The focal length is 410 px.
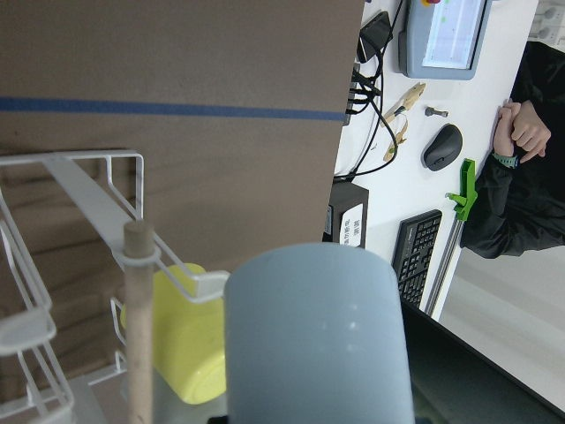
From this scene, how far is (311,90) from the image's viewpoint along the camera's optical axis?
0.450 metres

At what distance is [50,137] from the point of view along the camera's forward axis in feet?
1.006

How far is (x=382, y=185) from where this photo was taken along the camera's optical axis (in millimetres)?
780

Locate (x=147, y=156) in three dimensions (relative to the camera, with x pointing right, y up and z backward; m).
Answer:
(-0.120, 0.048, -0.360)

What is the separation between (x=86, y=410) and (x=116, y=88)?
0.921ft

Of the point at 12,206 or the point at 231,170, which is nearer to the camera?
the point at 12,206

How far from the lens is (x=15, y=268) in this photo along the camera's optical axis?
12.22 inches

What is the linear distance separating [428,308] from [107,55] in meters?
1.046

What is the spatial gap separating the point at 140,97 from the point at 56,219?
0.394ft

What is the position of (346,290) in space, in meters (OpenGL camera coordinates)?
(0.019, -0.025, -0.126)

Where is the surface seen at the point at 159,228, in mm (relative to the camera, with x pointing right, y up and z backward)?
(-120, -17, -393)

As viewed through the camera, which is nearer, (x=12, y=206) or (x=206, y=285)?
(x=206, y=285)

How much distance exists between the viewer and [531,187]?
43.10 inches

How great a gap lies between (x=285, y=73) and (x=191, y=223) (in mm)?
181

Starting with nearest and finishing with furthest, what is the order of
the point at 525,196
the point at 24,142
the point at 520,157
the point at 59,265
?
the point at 24,142 < the point at 59,265 < the point at 520,157 < the point at 525,196

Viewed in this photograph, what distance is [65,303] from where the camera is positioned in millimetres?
361

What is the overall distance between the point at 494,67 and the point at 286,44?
0.677 m

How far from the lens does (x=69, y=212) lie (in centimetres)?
33.4

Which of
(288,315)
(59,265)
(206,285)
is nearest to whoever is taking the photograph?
(288,315)

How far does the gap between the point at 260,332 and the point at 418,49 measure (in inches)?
25.42

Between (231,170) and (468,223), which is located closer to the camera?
(231,170)

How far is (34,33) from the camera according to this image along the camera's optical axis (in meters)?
0.278

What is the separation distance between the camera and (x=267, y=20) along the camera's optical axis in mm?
386
